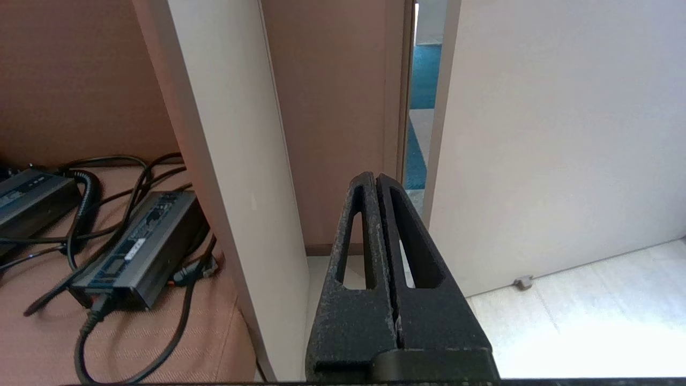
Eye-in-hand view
closer to viewer the point at (573, 298) vs the point at (38, 45) - The point at (38, 45)
the point at (144, 95) depth (from camera) - 72 centimeters
estimated depth of the brown wall at (333, 107) - 81 centimeters
